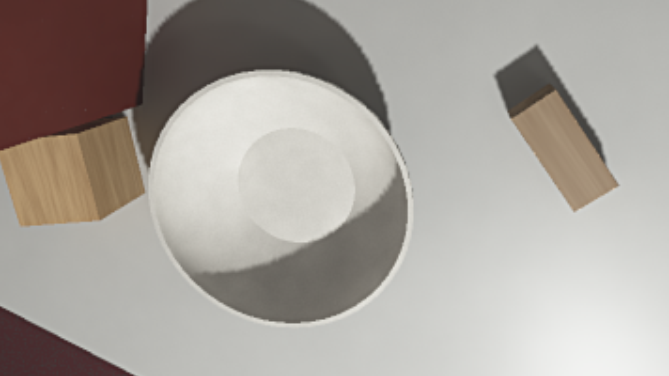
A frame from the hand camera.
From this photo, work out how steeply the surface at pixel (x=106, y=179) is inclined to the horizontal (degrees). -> 90
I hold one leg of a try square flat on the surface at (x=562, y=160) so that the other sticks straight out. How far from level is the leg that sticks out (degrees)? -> 90
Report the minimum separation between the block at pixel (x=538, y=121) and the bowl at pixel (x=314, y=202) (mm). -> 56
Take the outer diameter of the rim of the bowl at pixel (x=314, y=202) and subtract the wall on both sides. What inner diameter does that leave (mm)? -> 131
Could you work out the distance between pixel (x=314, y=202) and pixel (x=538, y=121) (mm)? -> 129
